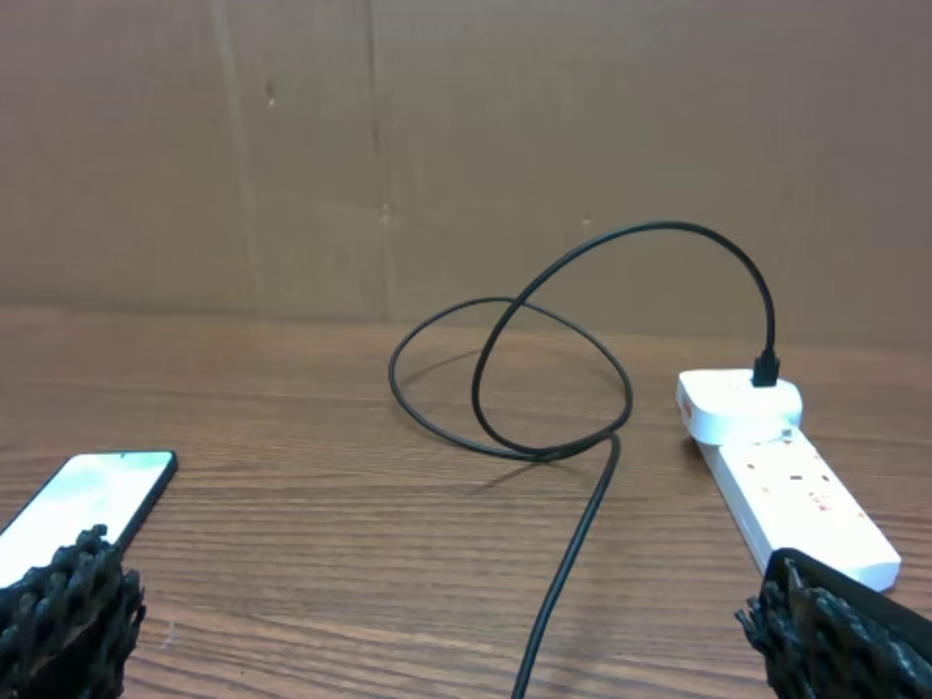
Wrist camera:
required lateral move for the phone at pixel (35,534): Left.
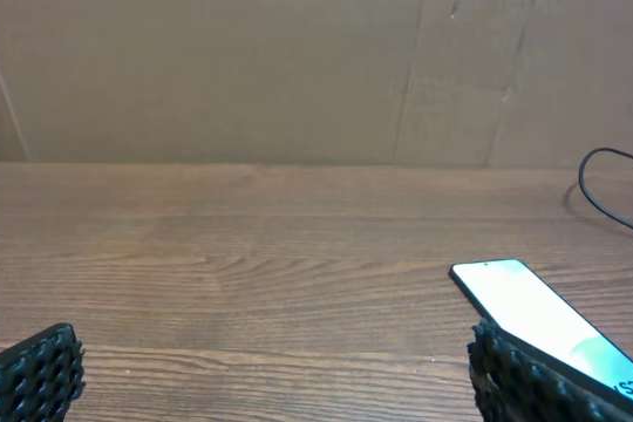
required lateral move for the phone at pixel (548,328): Right.
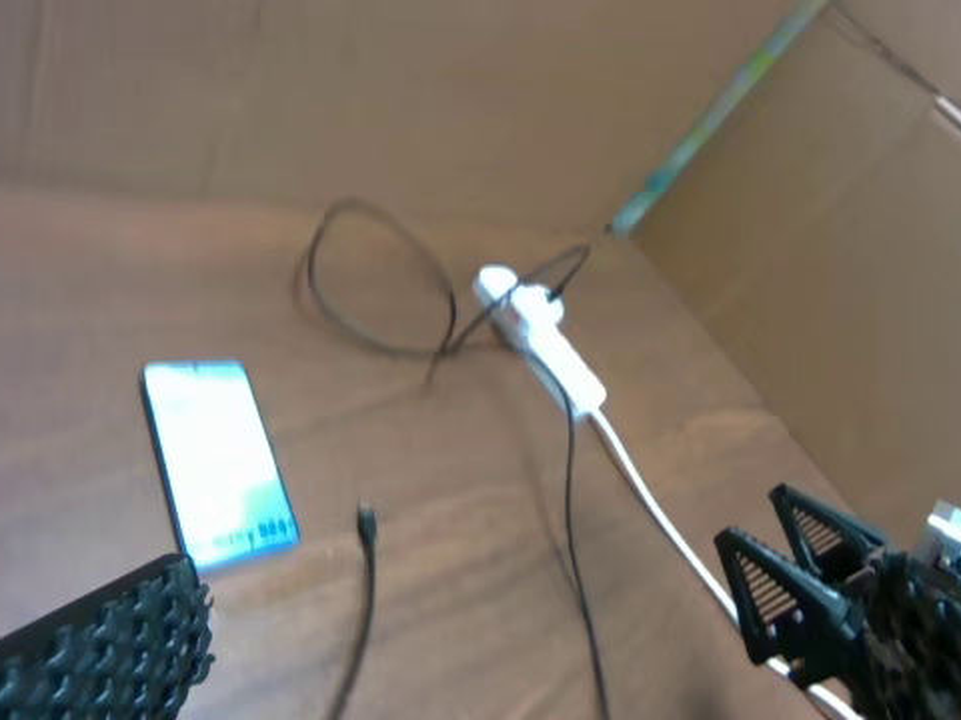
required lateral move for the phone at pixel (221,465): Left.
